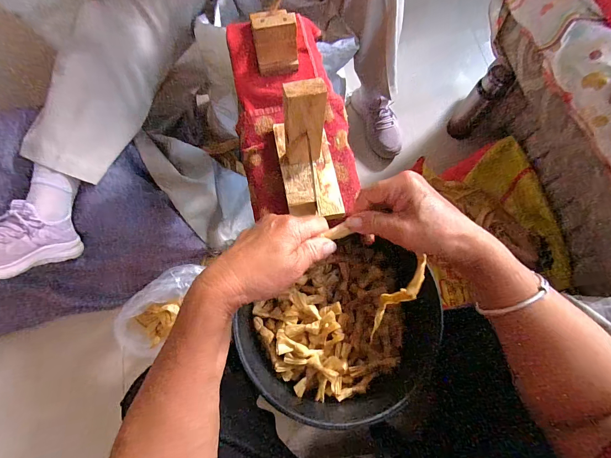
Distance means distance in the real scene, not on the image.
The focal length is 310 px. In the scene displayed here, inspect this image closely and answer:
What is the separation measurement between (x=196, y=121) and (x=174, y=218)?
1.111 ft

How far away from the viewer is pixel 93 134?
1.967 ft

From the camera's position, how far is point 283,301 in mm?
535

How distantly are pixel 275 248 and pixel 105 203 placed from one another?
54.7 centimetres

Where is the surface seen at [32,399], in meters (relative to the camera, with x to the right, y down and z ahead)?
(-0.783, 0.490, 0.883)

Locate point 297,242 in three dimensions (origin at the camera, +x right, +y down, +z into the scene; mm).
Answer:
(-7, 12, 272)

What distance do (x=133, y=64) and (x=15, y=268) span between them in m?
0.437

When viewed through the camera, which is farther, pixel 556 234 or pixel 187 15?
pixel 556 234

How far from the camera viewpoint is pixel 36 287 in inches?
28.36

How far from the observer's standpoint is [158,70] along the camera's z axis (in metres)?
0.666

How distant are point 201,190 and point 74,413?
31.95 inches

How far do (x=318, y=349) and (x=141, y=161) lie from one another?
540 mm

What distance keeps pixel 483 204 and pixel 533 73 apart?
0.336 metres

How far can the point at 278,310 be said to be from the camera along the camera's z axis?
529 mm

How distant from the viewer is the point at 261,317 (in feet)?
1.722

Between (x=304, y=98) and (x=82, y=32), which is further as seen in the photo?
(x=82, y=32)

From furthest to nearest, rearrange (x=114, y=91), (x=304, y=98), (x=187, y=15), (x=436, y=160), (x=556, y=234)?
(x=436, y=160), (x=556, y=234), (x=187, y=15), (x=114, y=91), (x=304, y=98)

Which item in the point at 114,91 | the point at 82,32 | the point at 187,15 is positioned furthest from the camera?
the point at 187,15

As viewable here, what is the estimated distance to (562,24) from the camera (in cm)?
55.3

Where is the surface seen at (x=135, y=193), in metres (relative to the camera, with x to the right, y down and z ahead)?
(-0.366, -0.077, 0.662)

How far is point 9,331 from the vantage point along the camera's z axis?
0.781 m

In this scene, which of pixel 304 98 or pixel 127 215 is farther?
pixel 127 215

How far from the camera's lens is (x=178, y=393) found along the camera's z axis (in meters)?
0.242
